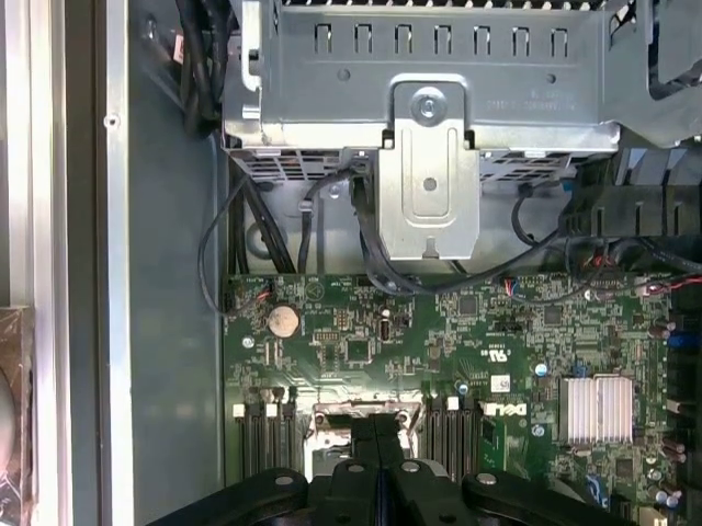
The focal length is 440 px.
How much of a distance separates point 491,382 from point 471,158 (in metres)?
0.160

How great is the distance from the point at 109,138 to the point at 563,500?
157 mm

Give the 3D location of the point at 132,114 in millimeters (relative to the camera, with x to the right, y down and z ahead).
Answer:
(-69, -49, 139)

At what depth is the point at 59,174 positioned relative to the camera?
11.82 inches

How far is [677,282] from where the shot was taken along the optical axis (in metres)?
0.266

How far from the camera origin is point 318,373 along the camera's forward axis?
0.288 metres

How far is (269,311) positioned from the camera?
28.6cm

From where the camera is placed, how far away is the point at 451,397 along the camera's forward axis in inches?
10.81

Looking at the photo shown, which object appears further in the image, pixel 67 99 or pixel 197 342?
pixel 197 342

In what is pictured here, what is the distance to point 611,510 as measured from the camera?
297 mm

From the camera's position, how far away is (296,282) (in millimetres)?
287

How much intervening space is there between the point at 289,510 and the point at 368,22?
20.2cm

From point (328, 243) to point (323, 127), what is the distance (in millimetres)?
108

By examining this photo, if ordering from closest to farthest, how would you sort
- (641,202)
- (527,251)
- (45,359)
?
1. (641,202)
2. (527,251)
3. (45,359)

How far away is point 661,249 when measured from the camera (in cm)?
22.4

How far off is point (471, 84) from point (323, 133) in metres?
0.074

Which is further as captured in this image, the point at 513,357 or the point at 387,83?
the point at 513,357

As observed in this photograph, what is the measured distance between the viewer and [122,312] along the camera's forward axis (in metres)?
0.136

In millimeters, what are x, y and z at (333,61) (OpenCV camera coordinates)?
(-7, -97, 204)

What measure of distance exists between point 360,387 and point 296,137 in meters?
0.167

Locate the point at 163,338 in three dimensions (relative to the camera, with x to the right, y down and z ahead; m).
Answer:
(-0.079, 0.030, 0.187)

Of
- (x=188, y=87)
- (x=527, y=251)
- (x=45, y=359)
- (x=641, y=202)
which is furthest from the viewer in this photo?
(x=45, y=359)

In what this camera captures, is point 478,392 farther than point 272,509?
Yes
